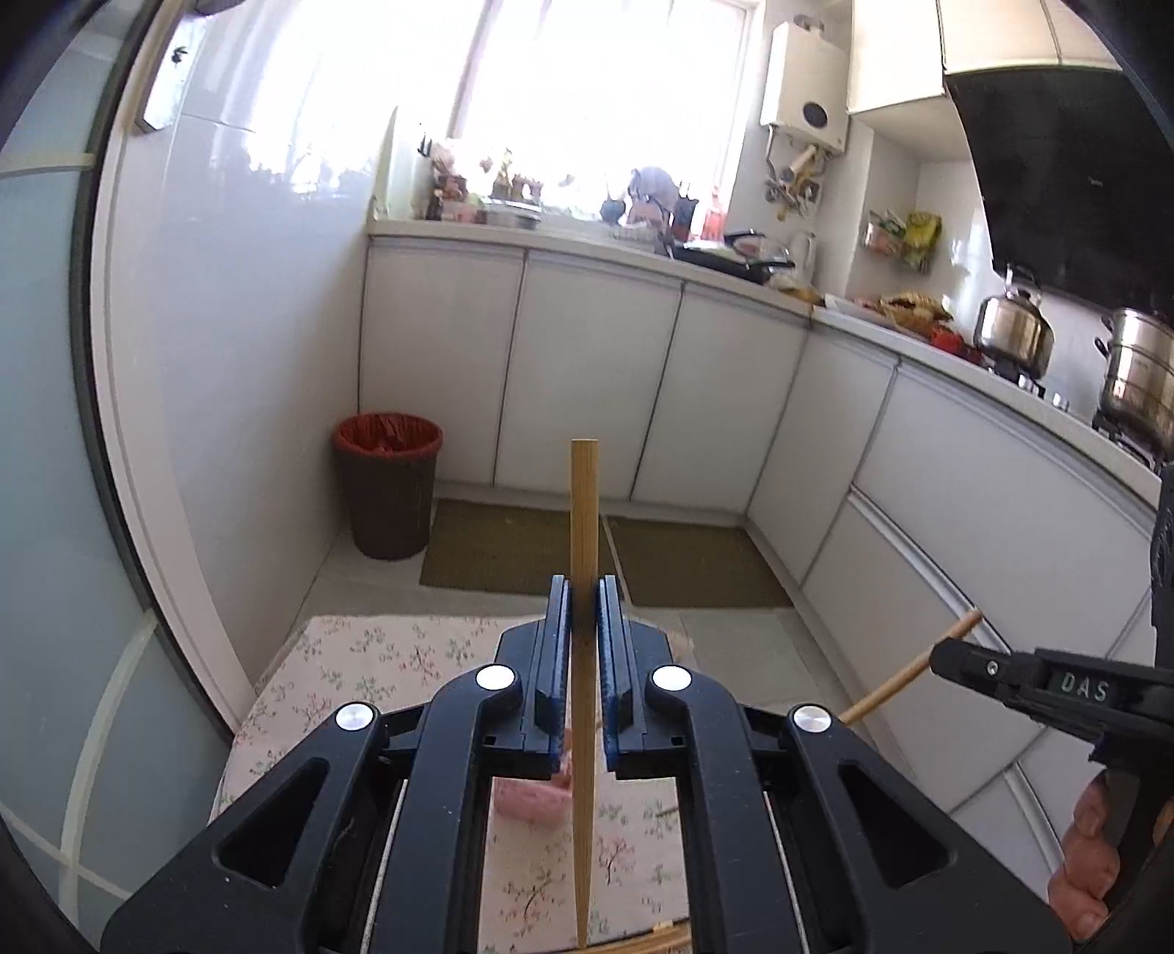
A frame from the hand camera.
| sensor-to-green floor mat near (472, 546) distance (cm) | 115.6 |
